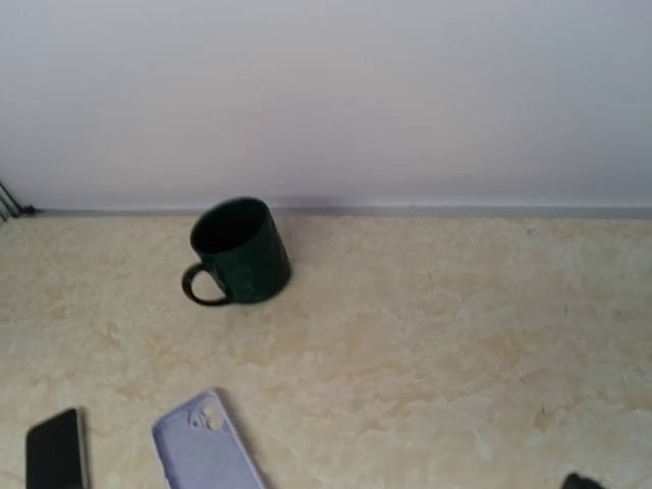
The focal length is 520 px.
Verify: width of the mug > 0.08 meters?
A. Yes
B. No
A.
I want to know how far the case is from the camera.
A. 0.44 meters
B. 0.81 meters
A.
